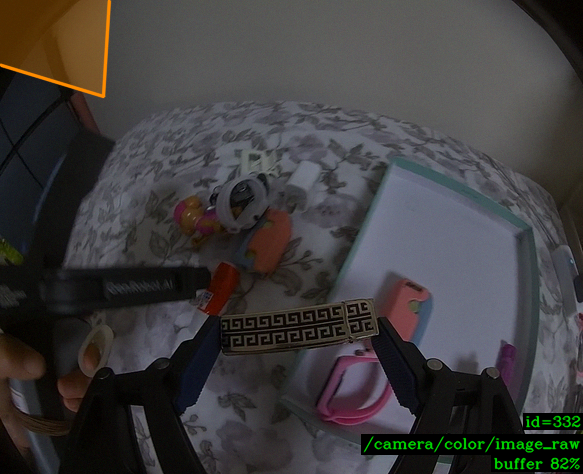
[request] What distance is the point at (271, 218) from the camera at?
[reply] 0.226 m
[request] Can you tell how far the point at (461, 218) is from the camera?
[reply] 0.222 m
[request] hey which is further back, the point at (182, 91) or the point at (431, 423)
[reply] the point at (182, 91)
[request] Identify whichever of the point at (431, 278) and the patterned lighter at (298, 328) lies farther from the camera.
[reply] the point at (431, 278)
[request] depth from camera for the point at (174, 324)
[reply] 0.198 m
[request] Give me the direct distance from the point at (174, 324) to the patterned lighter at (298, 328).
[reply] 0.159 m
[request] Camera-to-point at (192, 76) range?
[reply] 0.443 m
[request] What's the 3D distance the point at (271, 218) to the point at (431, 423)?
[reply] 0.213 m
